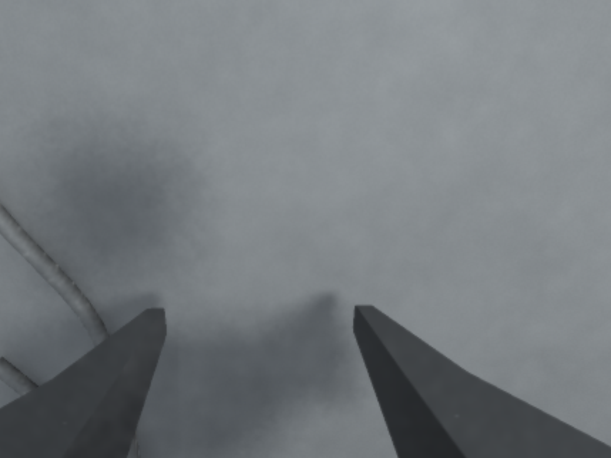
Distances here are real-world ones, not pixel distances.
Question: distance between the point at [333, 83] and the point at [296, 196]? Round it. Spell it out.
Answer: Four centimetres

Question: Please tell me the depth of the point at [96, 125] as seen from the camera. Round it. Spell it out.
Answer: Twelve centimetres

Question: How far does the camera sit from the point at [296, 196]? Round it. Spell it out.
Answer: Thirteen centimetres

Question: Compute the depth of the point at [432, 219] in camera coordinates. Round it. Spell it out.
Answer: Fourteen centimetres

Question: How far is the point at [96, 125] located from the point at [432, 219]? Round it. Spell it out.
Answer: Twelve centimetres

